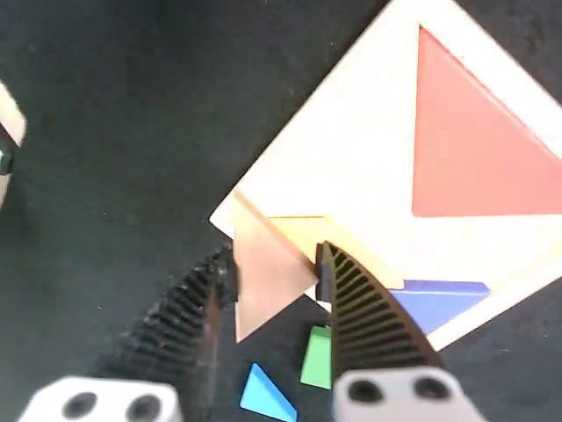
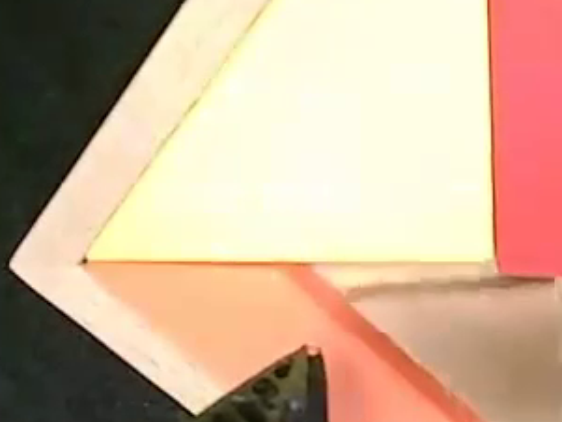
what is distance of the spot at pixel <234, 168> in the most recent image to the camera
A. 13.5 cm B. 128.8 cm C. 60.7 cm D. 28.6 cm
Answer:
A.
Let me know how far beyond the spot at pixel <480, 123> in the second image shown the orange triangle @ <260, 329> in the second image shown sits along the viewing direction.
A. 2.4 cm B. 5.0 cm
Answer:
A.
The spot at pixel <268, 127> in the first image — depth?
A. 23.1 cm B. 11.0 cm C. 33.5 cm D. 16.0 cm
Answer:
D.
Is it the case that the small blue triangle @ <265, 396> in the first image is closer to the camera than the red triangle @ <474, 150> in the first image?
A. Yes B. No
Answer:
B.
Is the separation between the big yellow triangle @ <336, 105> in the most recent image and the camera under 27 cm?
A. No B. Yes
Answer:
B.
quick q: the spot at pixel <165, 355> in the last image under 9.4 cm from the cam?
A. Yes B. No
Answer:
B.
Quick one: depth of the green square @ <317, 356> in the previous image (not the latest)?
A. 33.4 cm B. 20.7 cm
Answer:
B.
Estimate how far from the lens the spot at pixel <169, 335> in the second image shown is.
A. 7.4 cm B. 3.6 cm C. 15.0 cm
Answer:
C.
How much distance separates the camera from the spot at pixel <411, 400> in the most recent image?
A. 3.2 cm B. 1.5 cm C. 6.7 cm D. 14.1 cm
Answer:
D.
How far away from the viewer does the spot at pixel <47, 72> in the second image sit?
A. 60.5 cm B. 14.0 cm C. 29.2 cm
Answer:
B.
